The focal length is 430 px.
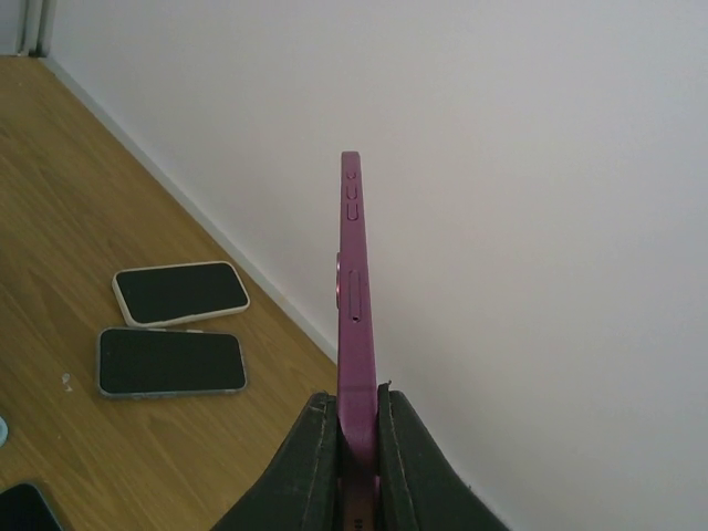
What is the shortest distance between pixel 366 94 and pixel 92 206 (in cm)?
35.7

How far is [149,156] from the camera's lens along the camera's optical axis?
643mm

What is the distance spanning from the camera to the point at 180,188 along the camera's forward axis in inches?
25.11

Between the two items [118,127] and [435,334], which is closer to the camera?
[435,334]

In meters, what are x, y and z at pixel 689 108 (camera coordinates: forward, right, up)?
(0.346, 0.270, 0.128)

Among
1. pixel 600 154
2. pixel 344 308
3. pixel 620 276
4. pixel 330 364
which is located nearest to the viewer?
pixel 344 308

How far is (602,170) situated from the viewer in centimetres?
39.0

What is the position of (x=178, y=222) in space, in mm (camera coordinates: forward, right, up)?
(589, -242, 60)

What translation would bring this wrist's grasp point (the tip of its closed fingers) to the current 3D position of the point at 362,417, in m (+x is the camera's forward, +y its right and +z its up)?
(-0.014, 0.001, 0.005)

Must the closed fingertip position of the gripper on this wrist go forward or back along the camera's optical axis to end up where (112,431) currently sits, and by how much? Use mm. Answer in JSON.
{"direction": "forward", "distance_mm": 288}

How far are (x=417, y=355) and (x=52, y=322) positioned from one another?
404 millimetres

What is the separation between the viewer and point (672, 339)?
1.366 ft

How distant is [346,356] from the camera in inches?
3.65

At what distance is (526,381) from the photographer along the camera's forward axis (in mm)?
503

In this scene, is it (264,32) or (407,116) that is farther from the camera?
(264,32)

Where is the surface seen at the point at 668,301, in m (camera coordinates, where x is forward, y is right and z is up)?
(0.405, 0.296, -0.032)

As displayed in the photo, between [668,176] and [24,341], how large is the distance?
1.935 feet

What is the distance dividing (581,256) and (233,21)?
46.3cm

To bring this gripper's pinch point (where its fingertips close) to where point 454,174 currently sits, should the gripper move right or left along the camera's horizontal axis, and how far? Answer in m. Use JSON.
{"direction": "right", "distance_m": 0.102}

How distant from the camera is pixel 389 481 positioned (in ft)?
0.199

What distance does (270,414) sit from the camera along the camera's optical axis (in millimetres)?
485

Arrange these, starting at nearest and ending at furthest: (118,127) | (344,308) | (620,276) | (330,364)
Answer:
(344,308), (620,276), (330,364), (118,127)

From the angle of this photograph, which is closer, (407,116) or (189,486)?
(189,486)

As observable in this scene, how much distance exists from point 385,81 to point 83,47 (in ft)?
1.596

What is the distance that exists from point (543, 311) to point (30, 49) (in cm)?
82.6

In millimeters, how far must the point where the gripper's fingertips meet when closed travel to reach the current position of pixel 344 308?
25

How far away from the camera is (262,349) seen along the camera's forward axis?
1.756ft
